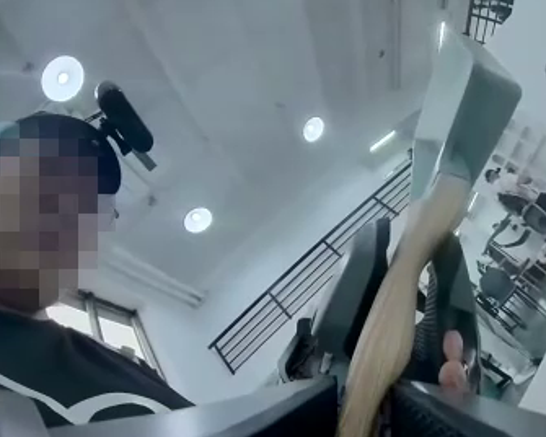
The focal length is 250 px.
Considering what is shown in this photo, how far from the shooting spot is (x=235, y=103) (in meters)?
4.036

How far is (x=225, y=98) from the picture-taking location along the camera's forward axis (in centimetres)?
393.7

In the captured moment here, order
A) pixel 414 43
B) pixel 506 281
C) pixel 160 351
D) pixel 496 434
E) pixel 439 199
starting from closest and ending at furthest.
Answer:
pixel 496 434 < pixel 439 199 < pixel 506 281 < pixel 160 351 < pixel 414 43

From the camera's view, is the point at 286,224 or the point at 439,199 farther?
the point at 286,224

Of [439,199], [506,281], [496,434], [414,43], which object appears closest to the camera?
[496,434]

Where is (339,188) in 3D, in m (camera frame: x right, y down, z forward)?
(1.392, -0.672, 5.183)

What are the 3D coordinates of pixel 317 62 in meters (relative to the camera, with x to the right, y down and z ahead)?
(0.629, -2.883, 4.264)

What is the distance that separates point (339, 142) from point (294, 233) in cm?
233.8

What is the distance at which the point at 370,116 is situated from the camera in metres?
5.313

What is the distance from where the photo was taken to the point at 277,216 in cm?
527.3

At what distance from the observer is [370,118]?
209.76 inches

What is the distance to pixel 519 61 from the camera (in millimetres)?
1879

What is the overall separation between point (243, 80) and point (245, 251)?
9.891 feet

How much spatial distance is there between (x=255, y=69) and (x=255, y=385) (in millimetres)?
4952

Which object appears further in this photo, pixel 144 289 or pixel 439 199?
pixel 144 289

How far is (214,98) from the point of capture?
12.667 ft

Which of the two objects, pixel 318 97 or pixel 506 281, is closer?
pixel 506 281

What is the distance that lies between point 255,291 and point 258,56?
12.729 ft

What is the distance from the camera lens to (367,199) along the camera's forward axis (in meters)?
4.715

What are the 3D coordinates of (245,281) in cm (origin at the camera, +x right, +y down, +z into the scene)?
(-53.7, 113.2, 458.8)

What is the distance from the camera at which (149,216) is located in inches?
160.47

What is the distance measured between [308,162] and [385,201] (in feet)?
5.894

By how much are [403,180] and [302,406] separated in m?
5.475
